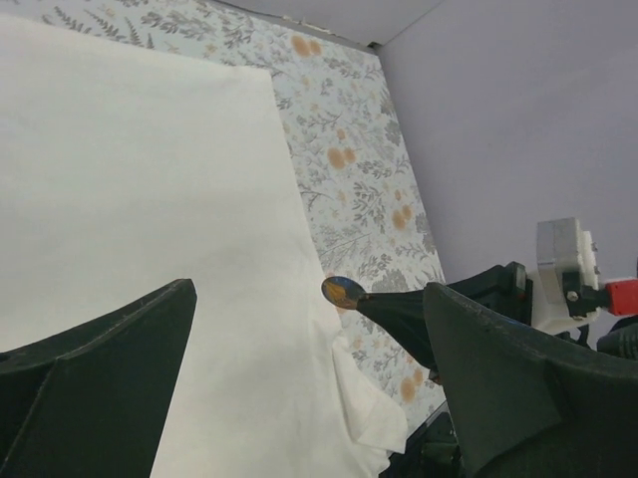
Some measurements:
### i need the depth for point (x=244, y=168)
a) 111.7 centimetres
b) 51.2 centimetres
b

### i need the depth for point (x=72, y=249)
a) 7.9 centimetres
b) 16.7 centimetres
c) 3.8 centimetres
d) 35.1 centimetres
d

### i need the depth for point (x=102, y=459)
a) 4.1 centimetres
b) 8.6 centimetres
b

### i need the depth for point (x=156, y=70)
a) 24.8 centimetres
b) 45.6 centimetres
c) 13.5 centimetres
b

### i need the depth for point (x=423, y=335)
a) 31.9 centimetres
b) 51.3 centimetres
a

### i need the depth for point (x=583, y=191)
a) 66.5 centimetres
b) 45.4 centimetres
a

